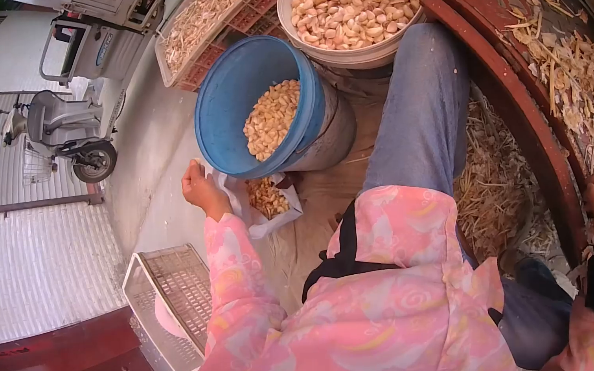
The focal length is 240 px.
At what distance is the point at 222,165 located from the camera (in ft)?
1.746

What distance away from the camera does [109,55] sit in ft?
2.430

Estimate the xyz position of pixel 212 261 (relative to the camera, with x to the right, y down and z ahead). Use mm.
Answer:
(-138, 123, 361)

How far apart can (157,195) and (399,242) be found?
4.176 feet

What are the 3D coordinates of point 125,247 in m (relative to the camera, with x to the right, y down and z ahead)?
(-1.207, 0.434, 1.349)

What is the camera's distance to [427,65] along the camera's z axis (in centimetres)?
26.8

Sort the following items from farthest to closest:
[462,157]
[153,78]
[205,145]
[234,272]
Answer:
1. [153,78]
2. [205,145]
3. [462,157]
4. [234,272]

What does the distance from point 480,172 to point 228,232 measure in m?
0.624

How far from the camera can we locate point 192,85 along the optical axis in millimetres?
730

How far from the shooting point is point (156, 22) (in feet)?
2.644

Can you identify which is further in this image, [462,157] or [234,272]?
[462,157]

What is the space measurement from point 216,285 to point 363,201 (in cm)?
26.8

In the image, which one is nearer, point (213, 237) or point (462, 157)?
point (213, 237)

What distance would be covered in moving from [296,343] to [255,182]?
2.236ft

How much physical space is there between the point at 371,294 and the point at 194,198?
0.342 metres

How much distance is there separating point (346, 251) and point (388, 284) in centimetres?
13.1

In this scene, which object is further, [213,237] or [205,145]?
[205,145]

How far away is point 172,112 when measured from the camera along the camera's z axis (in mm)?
1134

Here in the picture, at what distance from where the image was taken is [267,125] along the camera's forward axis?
2.114ft

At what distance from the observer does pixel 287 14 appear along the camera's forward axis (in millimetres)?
426

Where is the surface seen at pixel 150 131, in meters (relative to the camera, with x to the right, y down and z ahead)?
(-0.868, -0.322, 1.222)

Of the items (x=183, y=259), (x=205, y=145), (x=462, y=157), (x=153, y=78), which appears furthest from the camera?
(x=153, y=78)

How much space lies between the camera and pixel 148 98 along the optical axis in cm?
122.3
